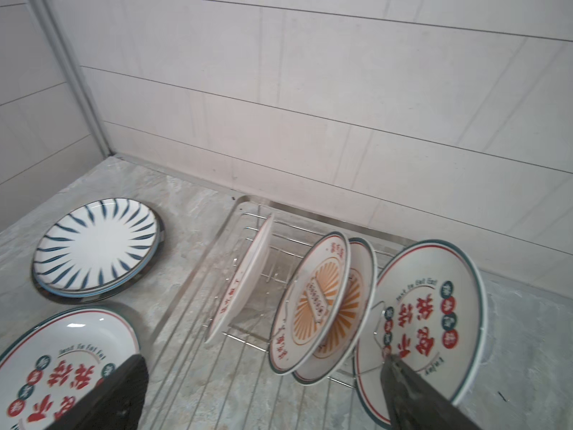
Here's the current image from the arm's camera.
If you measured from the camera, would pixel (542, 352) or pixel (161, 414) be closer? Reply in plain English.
Pixel (161, 414).
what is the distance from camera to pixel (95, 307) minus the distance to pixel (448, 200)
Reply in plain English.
Just about -145 mm.
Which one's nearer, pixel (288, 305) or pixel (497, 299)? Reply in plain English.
Pretty sure it's pixel (288, 305).
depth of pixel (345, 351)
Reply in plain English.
Estimated at 223 mm.
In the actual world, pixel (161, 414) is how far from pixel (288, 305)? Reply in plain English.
Approximately 215 mm.
